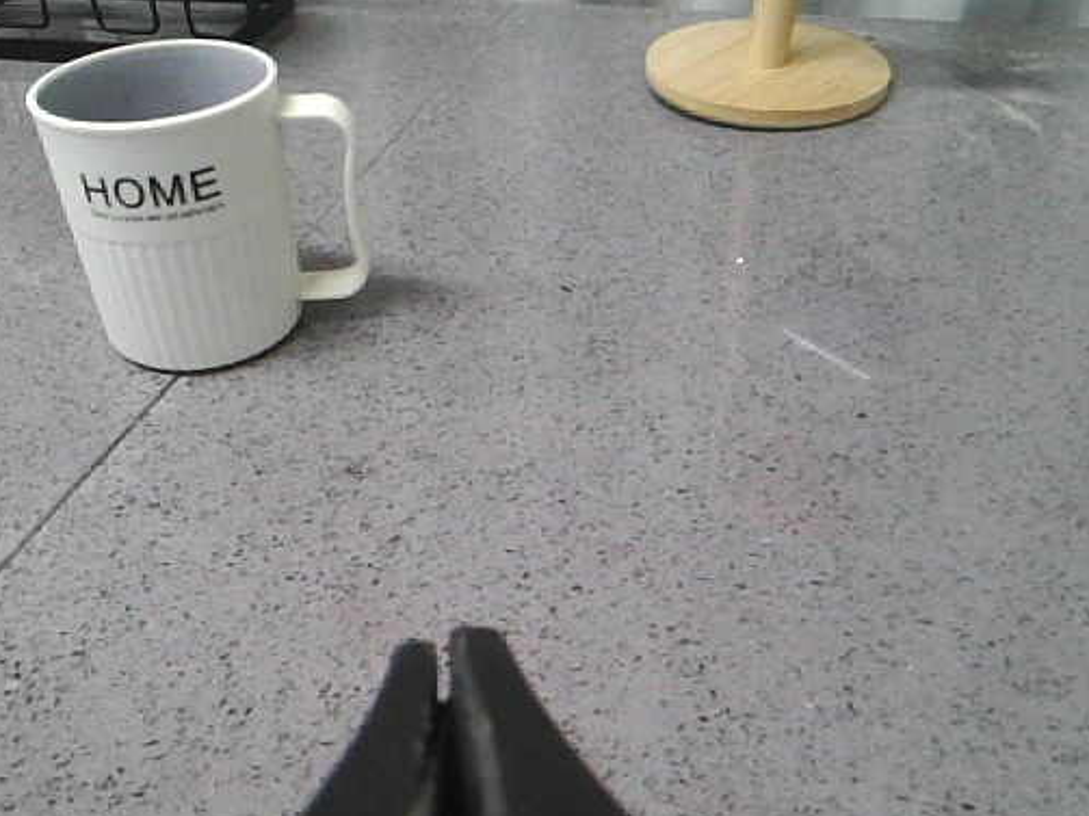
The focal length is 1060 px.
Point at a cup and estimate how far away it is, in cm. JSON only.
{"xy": [161, 133], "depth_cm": 33.0}
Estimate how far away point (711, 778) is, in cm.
25.2
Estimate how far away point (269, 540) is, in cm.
32.2
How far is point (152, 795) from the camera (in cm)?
25.6
